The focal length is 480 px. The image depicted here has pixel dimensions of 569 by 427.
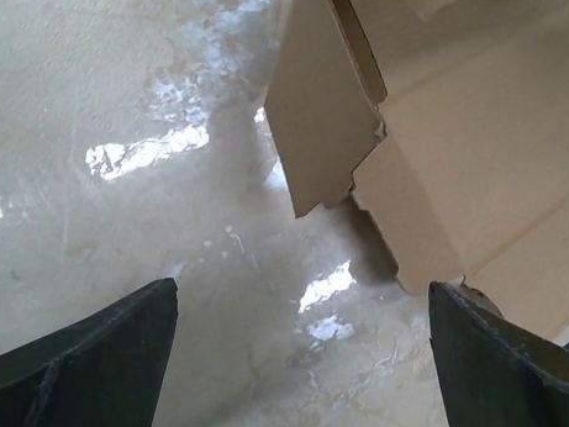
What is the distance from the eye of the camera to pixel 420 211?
21.8cm

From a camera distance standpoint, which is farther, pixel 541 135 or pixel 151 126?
pixel 541 135

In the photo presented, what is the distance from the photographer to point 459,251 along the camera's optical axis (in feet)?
0.73

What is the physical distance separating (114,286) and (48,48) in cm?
8.9

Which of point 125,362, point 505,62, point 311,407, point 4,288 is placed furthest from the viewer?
point 505,62

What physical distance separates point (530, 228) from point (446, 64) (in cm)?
9.3

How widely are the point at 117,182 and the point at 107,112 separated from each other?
0.03m

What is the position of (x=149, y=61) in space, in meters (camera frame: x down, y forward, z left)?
(-0.059, 0.190, 0.051)

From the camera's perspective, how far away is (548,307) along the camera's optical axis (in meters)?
0.24

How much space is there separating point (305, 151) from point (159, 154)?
61 millimetres

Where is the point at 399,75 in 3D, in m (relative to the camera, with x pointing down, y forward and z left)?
(-0.064, 0.219, -0.053)

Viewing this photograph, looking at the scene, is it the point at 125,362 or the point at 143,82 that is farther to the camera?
the point at 143,82

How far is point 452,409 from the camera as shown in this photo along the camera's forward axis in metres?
0.12

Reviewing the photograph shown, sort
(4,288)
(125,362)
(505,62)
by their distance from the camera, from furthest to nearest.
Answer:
(505,62) > (4,288) > (125,362)

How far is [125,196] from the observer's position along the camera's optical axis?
0.605 ft

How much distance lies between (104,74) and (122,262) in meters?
0.07

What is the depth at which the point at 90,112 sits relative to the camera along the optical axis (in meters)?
0.18

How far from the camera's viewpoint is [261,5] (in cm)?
20.3

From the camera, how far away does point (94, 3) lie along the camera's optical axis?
18.6cm

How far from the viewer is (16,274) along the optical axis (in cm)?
17.4

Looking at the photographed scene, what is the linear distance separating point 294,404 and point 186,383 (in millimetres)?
45

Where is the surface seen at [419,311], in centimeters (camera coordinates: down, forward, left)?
(4.5, 21.5, -6.2)

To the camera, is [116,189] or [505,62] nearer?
[116,189]
